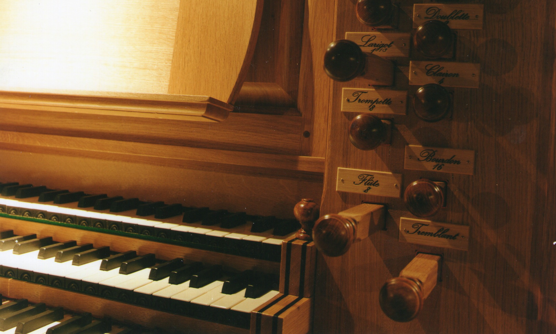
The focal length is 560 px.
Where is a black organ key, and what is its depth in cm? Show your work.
Position in the image: (32, 245)
Endpoints: (13, 250), (54, 241)
Size in pixels = √((54 − 13)² + (250 − 241)²) = 42 px
True size ≈ 4.5 cm
Depth = focal length × true size ÷ size in pixels = 560 × 4.5 ÷ 42 = 60.0 cm
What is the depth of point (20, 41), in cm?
67.8
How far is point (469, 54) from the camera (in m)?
0.420
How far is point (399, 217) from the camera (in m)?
0.438
